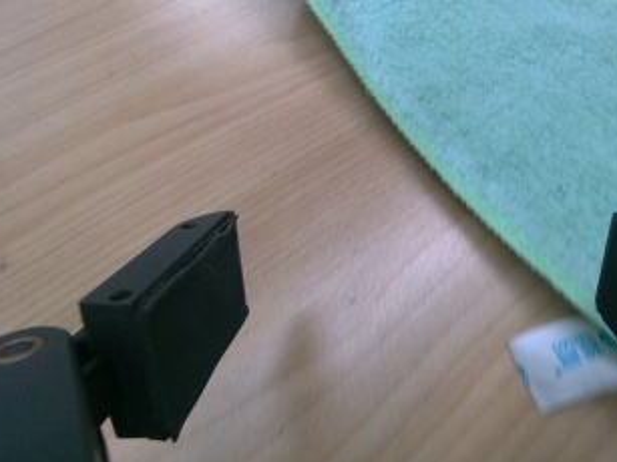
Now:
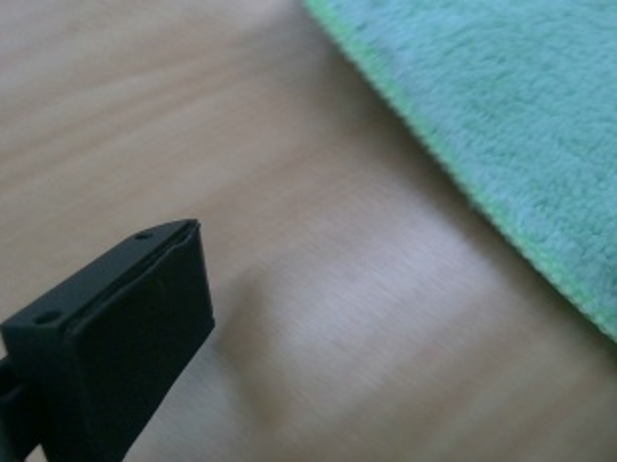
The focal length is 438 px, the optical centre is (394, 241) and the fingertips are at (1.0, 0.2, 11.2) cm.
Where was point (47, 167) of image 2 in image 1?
[103, 185]
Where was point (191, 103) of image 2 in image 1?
[217, 128]
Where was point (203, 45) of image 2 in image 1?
[221, 82]
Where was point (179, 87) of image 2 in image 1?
[205, 116]
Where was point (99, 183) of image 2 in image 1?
[149, 195]
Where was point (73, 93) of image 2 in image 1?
[116, 126]
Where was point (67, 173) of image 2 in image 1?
[121, 189]
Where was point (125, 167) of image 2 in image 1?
[169, 181]
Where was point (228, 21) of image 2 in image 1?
[240, 62]
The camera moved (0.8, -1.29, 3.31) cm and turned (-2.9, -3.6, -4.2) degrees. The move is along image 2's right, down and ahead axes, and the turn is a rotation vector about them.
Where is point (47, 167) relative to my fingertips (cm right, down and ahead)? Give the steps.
Same point in image 1: (103, 185)
Lens distortion: small
Corrected for the turn = (103, 185) rotated by (2.9, 3.6, 4.2) degrees = (144, 145)
Disparity in x = 144 - 47 = 97 px
Pixels from centre = 144 - 394 = -250 px
Depth = (focal length × move right - pixels from centre × move ahead) / disparity = (438 × 0.8 - (-250) × 3.31) / 97 = (350.4 - (-827.5)) / 97 = 1177.9 / 97 = 12.1 cm
Right of the camera = (x - centre x) × depth / focal length = (47 - 394) × 12.1 / 438 = -9.6 cm
Down from the camera = (y - centre y) × depth / focal length = (167 - 241) × 12.1 / 438 = -2.0 cm
From the fingertips = (right, down, depth) - fingertips = (-9.6, -2.0, 12.1) - (1.0, 0.2, 11.2) = (-10.6, -2.2, 0.9) cm
Between the fingers? no
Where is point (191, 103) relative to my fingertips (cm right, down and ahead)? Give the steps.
Same point in image 1: (217, 128)
Lens distortion: small
Corrected for the turn = (217, 128) rotated by (2.9, 3.6, 4.2) degrees = (255, 95)
Disparity in x = 255 - 191 = 64 px
Pixels from centre = 255 - 394 = -139 px
Depth = (focal length × move right - pixels from centre × move ahead) / disparity = (438 × 0.8 - (-139) × 3.31) / 64 = (350.4 - (-460.09)) / 64 = 810.49 / 64 = 12.7 cm
Right of the camera = (x - centre x) × depth / focal length = (191 - 394) × 12.7 / 438 = -5.9 cm
Down from the camera = (y - centre y) × depth / focal length = (103 - 241) × 12.7 / 438 = -4.0 cm
From the fingertips = (right, down, depth) - fingertips = (-5.9, -4.0, 12.7) - (1.0, 0.2, 11.2) = (-6.9, -4.2, 1.5) cm
Between the fingers? no
